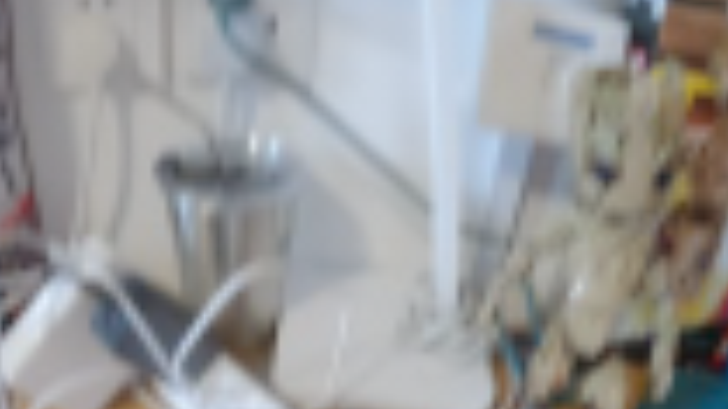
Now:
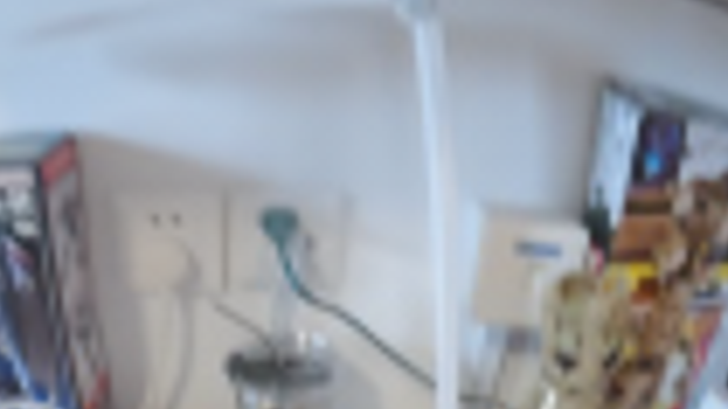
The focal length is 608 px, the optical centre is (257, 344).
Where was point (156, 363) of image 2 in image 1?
[88, 186]
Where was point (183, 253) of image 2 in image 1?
[115, 38]
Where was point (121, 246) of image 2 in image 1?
[46, 38]
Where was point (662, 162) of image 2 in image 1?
out of view
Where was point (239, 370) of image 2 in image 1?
[171, 172]
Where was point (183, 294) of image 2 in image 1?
[119, 94]
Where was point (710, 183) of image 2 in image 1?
out of view
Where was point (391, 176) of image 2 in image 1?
out of view
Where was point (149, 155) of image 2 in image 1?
out of view
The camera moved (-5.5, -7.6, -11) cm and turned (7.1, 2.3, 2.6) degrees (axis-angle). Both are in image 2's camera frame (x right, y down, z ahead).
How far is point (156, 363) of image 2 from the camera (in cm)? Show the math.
Same point in image 1: (88, 186)
Lens distortion: too large to triangulate
Estimated depth ≈ 54.9 cm
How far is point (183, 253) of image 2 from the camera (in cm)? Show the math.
Same point in image 1: (115, 38)
Lens distortion: too large to triangulate
Estimated depth ≈ 47.5 cm
